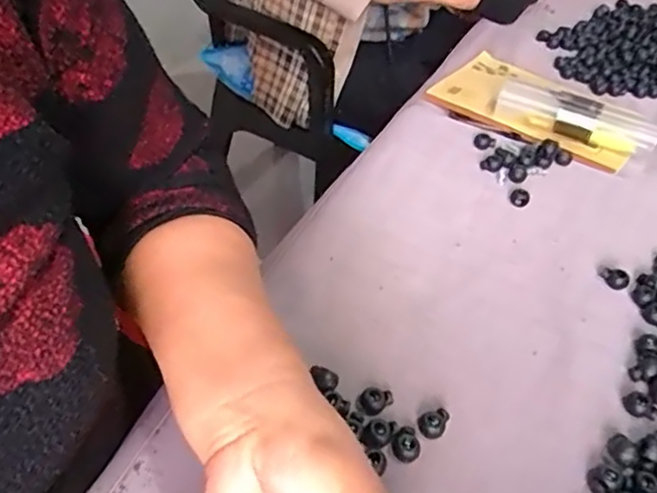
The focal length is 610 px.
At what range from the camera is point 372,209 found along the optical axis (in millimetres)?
506

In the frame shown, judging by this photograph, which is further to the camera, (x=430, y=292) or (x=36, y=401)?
(x=430, y=292)

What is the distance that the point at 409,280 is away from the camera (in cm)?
45.5

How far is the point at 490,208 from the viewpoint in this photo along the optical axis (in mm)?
525

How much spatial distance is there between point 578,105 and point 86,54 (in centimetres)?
50.4

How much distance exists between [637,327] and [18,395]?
1.328ft

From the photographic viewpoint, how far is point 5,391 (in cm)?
21.7

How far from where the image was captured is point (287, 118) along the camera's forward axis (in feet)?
3.122

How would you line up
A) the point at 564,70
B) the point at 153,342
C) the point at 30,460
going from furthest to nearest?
the point at 564,70 → the point at 153,342 → the point at 30,460

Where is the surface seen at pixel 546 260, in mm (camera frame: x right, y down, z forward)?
(172, 11, 484)

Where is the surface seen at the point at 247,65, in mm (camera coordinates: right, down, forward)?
(-136, -303, 1012)

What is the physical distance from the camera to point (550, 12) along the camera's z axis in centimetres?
89.6

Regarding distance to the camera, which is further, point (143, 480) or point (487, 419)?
point (487, 419)

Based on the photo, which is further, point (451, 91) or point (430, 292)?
point (451, 91)

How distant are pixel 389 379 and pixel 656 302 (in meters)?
0.215

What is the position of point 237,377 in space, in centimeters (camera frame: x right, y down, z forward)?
(-4.1, 5.8, 26.9)

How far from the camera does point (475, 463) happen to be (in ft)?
1.167

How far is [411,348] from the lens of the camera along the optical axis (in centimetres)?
40.8

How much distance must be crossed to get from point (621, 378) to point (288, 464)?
0.275 m

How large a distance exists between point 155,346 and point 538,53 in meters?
0.683

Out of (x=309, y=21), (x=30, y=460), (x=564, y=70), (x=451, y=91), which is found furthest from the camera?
(x=309, y=21)

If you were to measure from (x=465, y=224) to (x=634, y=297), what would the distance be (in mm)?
137

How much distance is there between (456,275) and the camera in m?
0.465
